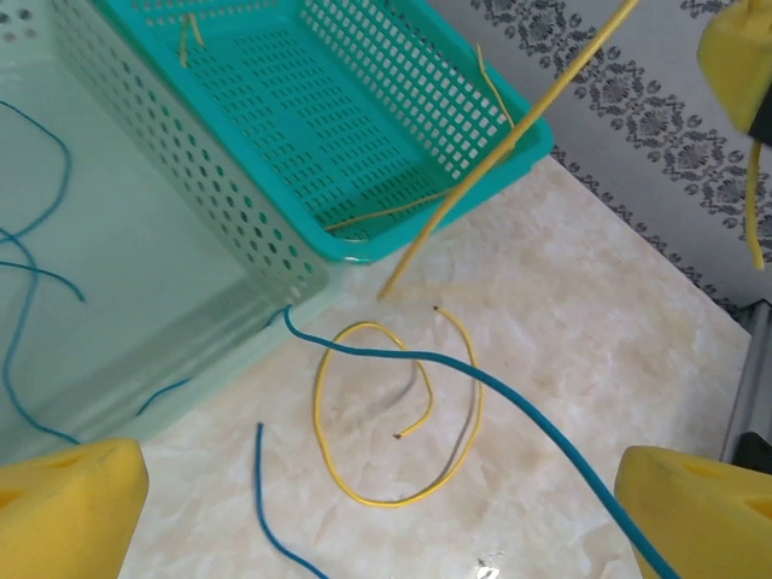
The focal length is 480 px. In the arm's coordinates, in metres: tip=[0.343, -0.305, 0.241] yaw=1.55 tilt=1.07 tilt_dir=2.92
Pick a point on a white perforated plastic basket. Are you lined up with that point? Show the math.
White perforated plastic basket: at (181, 256)
Spot straight below the gripper: (241, 551)
Error right in the picture ≈ -0.074 m
Error up in the picture ≈ 0.185 m
Picture right, in the arm's axes = (cos(yaw), sin(yaw)) = (cos(1.55), sin(1.55)) = (0.021, 1.000)
Picture up, in the arm's axes = (-sin(yaw), cos(yaw)) = (-1.000, 0.021)
Move = error right · picture right + error up · picture up = -0.074 · (0.021, 1.000) + 0.185 · (-1.000, 0.021) = (-0.187, -0.070) m
New position = tip + move = (0.343, -0.305) + (-0.187, -0.070) = (0.156, -0.375) m
Distance to move = √((-0.187)² + (-0.070)²) = 0.200 m
Lined up (within 0.02 m)? 0.200 ≥ 0.02, so no
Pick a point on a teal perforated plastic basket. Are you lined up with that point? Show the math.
Teal perforated plastic basket: at (355, 109)
Spot straight below the gripper: (241, 551)
Error right in the picture ≈ 0.045 m
Error up in the picture ≈ 0.397 m
Picture right, in the arm's axes = (cos(yaw), sin(yaw)) = (cos(1.55), sin(1.55)) = (0.021, 1.000)
Picture up, in the arm's axes = (-sin(yaw), cos(yaw)) = (-1.000, 0.021)
Move = error right · picture right + error up · picture up = 0.045 · (0.021, 1.000) + 0.397 · (-1.000, 0.021) = (-0.396, 0.053) m
New position = tip + move = (0.343, -0.305) + (-0.396, 0.053) = (-0.053, -0.252) m
Distance to move = √((-0.396)² + 0.053²) = 0.400 m
Lined up (within 0.02 m)? 0.400 ≥ 0.02, so no
